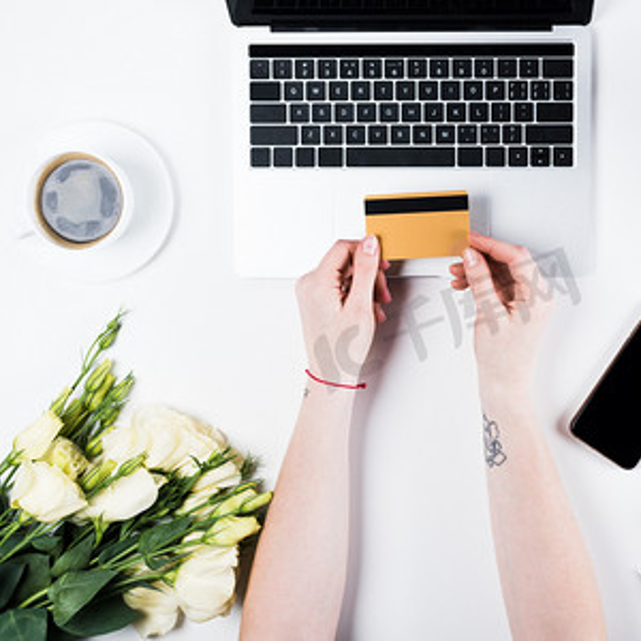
Q: Estimate the distance from the camera to the white saucer. A rough figure will do.
A: 83 cm
Q: From the camera, how far is the white coffee cup? A rough figure will do.
A: 81 cm
Q: How far does the laptop keyboard lie from the point of view of this shot? A rough figure will do.
A: 81 cm
Q: Depth estimate for the point at (221, 550), please. A rough figure will do.
A: 76 cm
Q: Report the depth value at the keyboard key at (400, 157). A rough figure will do.
A: 81 cm
